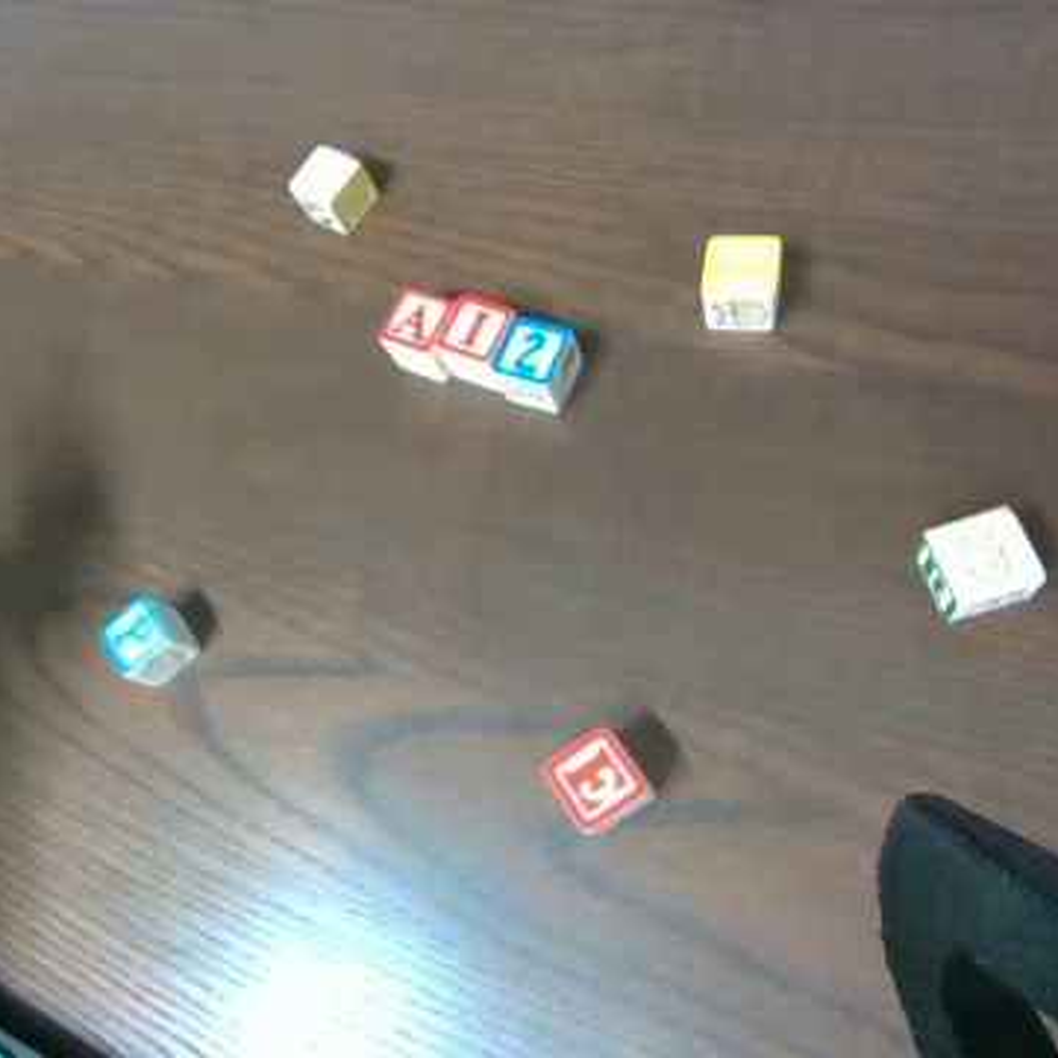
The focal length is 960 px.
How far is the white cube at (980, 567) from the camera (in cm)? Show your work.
Actual span ≈ 3.3 cm
Endpoints: (965, 517), (993, 607)
Apparent span = √((993 − 965)² + (607 − 517)²) = 94 px
Depth = focal length × actual span / apparent span = 960 × 3.3 / 94 = 33.7 cm
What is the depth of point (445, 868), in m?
0.401
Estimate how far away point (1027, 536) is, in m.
0.364
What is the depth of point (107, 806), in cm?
46.6
